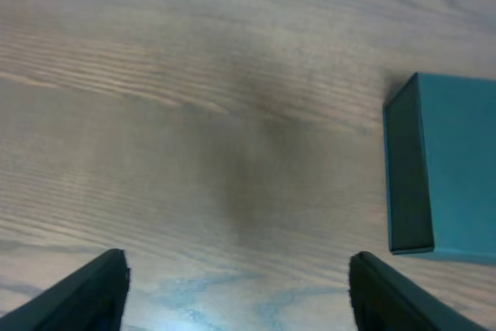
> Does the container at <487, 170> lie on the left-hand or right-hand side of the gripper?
right
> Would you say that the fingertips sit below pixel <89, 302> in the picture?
no
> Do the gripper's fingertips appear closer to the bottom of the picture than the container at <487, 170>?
yes
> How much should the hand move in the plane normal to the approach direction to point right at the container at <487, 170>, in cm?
right by 22.8 / down by 6.8
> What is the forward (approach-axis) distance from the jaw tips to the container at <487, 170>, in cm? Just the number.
18.4
